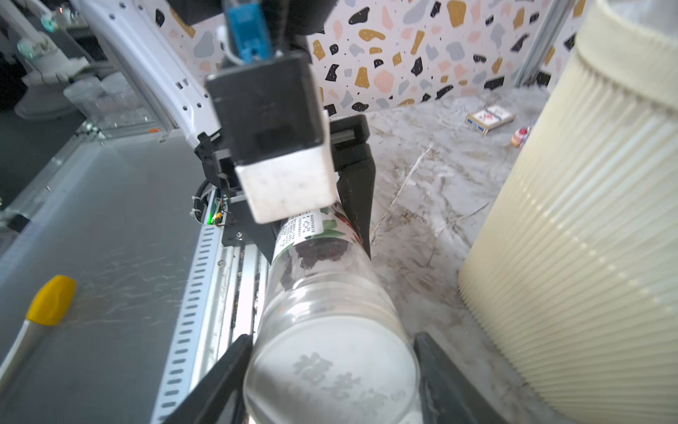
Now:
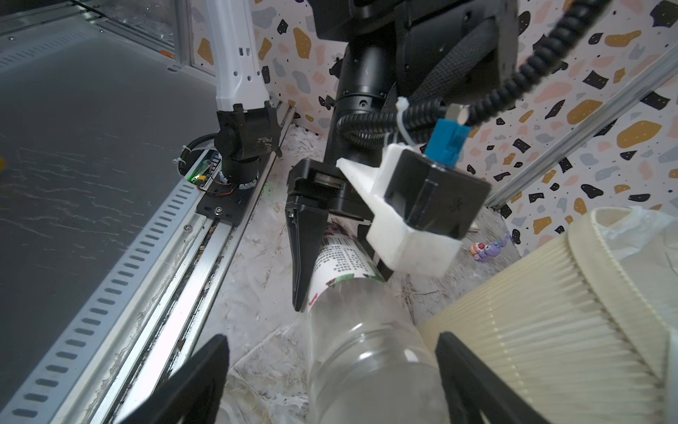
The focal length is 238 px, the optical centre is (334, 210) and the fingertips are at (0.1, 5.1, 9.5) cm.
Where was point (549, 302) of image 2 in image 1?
[584, 139]
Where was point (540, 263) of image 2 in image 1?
[557, 101]
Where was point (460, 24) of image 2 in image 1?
out of view
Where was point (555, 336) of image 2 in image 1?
[609, 175]
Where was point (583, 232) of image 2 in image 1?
[591, 24]
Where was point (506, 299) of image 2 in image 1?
[536, 168]
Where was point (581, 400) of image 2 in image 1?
[675, 234]
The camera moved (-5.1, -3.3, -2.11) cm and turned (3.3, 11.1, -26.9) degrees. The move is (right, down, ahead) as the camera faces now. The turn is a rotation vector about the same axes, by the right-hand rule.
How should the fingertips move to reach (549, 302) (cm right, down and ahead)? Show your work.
Same point in image 1: (584, 139)
Lens distortion: small, but non-square pixels can throw off triangulation
Depth: about 18.2 cm
Right of the camera: about 16.5 cm
Down from the camera: about 6.6 cm
Offset = (right, down, depth) - fingertips = (16.5, 6.6, 18.2) - (0.1, 5.1, 9.5) = (16.4, 1.5, 8.7) cm
Between the fingers? no
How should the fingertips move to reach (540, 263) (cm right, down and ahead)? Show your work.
Same point in image 1: (557, 101)
Lens distortion: small, but non-square pixels can throw off triangulation
Depth: about 20.1 cm
Right of the camera: about 17.5 cm
Down from the camera: about 4.2 cm
Offset = (right, down, depth) - fingertips = (17.5, 4.2, 20.1) - (0.1, 5.1, 9.5) = (17.4, -0.9, 10.6) cm
Between the fingers? no
